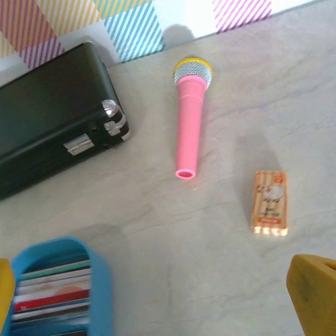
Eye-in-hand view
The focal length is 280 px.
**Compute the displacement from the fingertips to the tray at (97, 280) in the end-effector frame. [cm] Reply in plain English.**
In the tool frame, the tray at (97, 280) is offset from the fingertips by 4.3 centimetres to the left, 11.8 centimetres down and 10.2 centimetres forward.

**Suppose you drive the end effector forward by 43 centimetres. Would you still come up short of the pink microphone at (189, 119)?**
No

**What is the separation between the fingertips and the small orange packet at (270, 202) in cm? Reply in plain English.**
The distance from the fingertips to the small orange packet at (270, 202) is 18.9 centimetres.

